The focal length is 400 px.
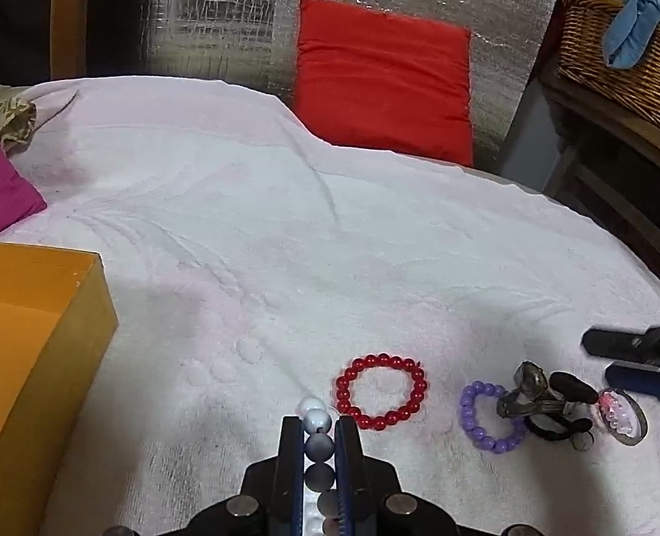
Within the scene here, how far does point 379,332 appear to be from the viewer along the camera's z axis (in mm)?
299

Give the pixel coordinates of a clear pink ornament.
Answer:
[619,416]

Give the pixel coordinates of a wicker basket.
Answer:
(645,67)

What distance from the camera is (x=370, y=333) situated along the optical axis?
0.972 feet

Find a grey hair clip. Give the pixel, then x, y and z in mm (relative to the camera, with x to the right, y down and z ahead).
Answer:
[532,393], at (151, 88, 258)

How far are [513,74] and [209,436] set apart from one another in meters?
1.092

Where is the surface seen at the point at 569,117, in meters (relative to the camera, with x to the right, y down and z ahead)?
(0.701, -0.468, 0.970)

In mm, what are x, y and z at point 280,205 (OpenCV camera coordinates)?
(-54, -69, 434)

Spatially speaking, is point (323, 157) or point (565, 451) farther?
point (323, 157)

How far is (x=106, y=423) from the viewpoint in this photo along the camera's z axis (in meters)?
0.194

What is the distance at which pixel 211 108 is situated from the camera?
0.523 m

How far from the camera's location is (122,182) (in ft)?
1.524

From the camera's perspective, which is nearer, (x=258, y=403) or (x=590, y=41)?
(x=258, y=403)

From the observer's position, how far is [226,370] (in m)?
0.248

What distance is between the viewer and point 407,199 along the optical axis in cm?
50.6

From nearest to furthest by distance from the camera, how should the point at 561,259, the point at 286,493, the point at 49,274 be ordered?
the point at 286,493 → the point at 49,274 → the point at 561,259

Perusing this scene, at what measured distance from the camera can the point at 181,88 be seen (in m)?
0.548

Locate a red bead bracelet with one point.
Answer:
(382, 393)

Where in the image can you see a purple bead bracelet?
(489, 416)

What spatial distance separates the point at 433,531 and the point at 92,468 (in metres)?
0.192

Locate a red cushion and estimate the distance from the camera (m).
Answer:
(379, 75), 0.771 m

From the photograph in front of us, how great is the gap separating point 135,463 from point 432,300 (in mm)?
261

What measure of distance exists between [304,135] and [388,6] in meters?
0.528
